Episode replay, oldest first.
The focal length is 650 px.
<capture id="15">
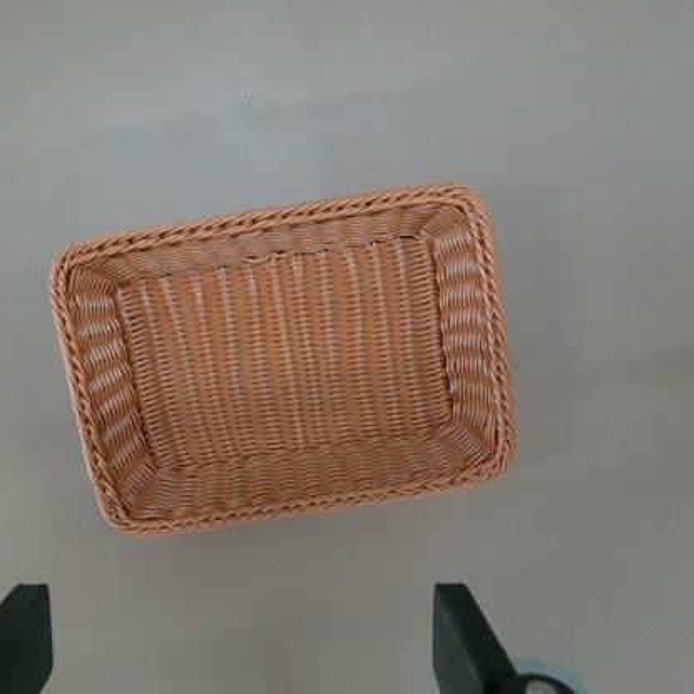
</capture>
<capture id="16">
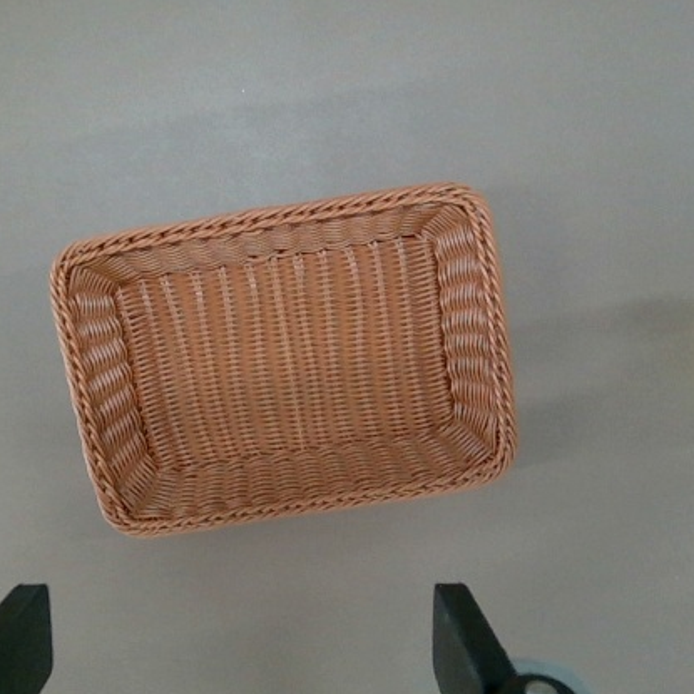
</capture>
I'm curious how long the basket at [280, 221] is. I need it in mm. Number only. 340
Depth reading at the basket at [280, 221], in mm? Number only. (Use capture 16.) 483
